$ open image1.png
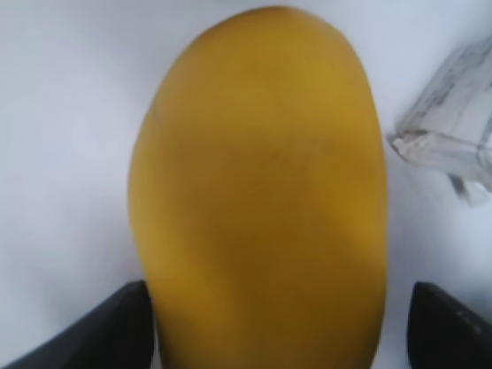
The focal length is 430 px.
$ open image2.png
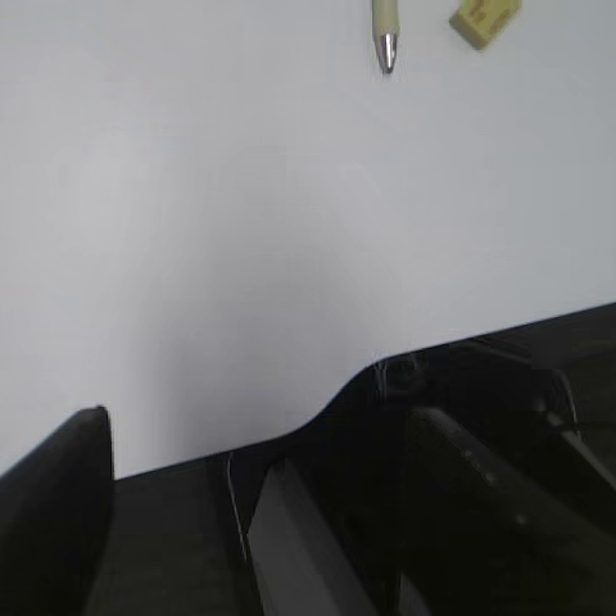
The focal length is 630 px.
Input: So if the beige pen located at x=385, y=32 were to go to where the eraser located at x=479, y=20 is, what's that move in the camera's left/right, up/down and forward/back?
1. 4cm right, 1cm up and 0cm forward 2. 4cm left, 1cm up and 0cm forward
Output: 1. 4cm right, 1cm up and 0cm forward
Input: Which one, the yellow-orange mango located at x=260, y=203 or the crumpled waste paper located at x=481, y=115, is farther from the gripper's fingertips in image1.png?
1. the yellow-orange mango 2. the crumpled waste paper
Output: 2. the crumpled waste paper
